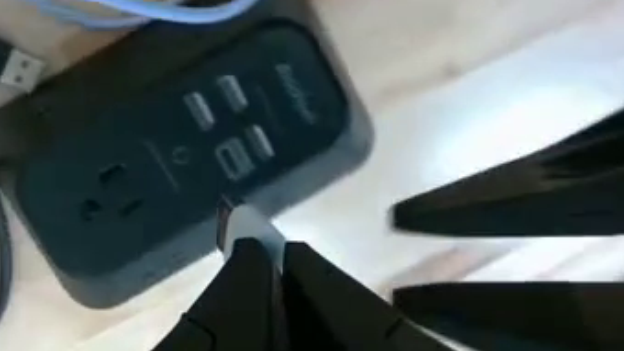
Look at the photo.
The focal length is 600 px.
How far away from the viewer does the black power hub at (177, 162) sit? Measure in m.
0.191 m
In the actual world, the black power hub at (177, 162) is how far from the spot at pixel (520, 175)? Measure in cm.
10.1 cm
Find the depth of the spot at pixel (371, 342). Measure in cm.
7.0 cm
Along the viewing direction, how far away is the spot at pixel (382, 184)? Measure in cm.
31.6 cm
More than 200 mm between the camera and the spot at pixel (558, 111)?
yes
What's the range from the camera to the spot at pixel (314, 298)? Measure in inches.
3.2 in
